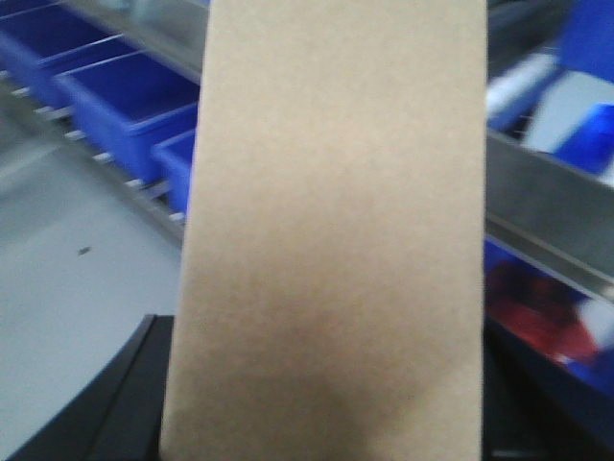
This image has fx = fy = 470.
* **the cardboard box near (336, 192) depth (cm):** 8
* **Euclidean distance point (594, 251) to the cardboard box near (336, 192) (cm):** 41
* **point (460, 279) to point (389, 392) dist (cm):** 2
